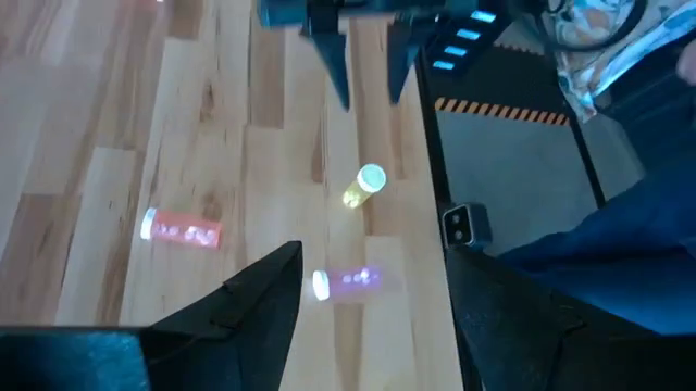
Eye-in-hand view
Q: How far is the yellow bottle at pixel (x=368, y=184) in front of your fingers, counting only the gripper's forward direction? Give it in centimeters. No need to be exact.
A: 22 cm
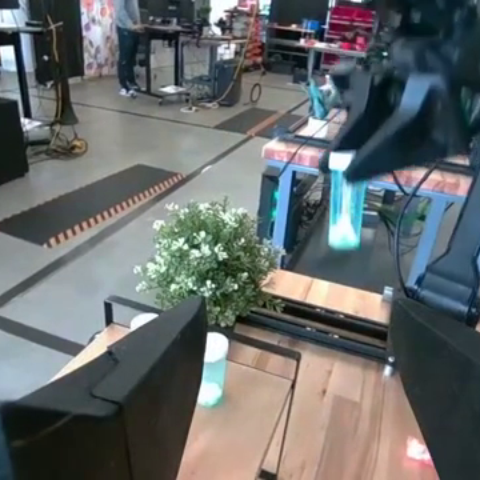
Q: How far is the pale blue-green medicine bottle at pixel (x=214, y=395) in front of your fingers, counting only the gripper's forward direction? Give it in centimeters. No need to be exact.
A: 20 cm
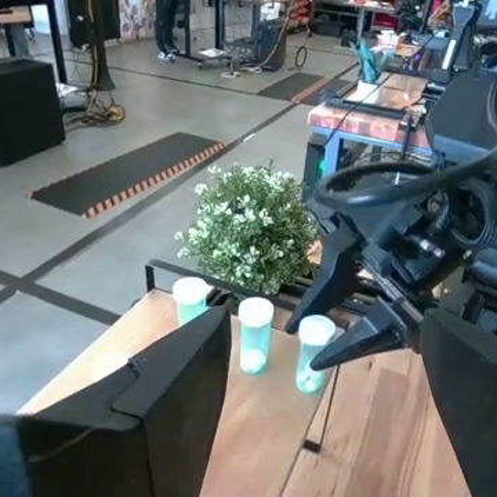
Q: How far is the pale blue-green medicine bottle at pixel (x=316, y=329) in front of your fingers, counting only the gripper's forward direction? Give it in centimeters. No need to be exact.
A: 20 cm
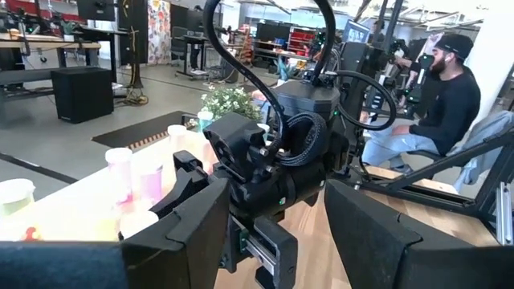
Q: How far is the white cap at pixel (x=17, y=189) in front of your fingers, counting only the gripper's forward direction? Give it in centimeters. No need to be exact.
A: 9 cm
